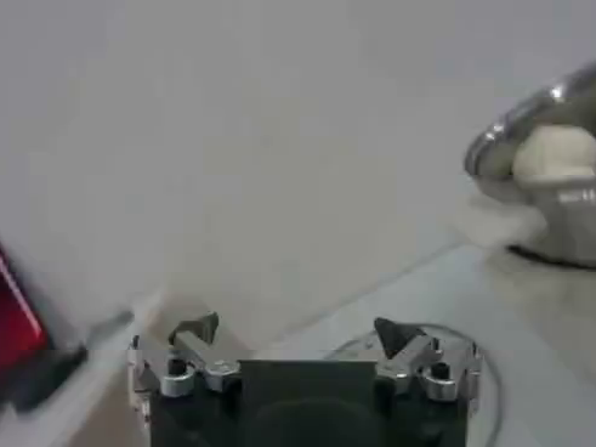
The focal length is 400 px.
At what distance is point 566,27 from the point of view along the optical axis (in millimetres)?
610

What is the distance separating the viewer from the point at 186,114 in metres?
0.674

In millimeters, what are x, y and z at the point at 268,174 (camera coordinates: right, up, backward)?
(-52, 86, -698)

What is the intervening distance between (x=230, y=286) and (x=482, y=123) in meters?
0.520

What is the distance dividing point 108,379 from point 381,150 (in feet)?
1.731

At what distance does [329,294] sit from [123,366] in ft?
1.249

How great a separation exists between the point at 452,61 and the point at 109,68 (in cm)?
55.8

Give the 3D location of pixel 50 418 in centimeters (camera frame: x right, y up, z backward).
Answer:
(-28.2, -22.2, -43.8)

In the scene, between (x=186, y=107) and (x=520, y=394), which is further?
(x=186, y=107)

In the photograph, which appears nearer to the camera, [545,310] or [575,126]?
[545,310]

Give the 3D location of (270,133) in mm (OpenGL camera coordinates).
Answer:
(-48, 153, -678)

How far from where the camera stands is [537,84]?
2.087 feet

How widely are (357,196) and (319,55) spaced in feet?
0.786

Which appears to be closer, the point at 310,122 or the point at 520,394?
the point at 520,394

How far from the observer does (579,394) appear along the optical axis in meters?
0.380

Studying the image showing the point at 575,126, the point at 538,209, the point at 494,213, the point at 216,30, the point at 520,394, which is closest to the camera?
the point at 538,209

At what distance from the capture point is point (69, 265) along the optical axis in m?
0.752

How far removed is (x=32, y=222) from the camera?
0.732m

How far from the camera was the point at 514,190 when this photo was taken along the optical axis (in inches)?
12.10

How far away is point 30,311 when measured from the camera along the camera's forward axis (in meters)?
0.740

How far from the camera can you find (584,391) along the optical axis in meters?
0.380

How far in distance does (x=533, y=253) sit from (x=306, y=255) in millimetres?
440

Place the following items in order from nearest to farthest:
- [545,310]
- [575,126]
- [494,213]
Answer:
[494,213] → [545,310] → [575,126]
